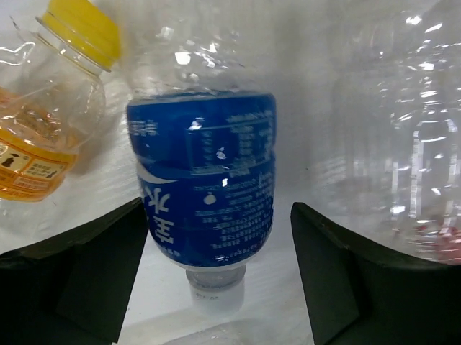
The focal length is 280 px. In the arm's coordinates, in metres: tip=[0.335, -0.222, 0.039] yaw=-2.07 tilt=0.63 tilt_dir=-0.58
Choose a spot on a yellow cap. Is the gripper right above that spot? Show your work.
Yellow cap: at (75, 21)
Where the gripper would land: (218, 206)
Gap right in the image ≈ -0.056 m
Gap up in the image ≈ 0.083 m
Image right, in the arm's axes = (cos(yaw), sin(yaw)) = (cos(-2.07), sin(-2.07)) = (-0.479, -0.878)
Image up, in the arm's axes = (-sin(yaw), cos(yaw)) = (0.878, -0.479)
Move = gap right * image right + gap up * image up = -0.056 * (-0.479, -0.878) + 0.083 * (0.878, -0.479) = (0.100, 0.009) m
Target = tip + move = (0.335, -0.222) + (0.100, 0.009) = (0.435, -0.213) m
Length of the move = sqrt(0.100^2 + 0.009^2) = 0.100 m
Lined up (within 0.02 m)? 0.100 >= 0.02, so no
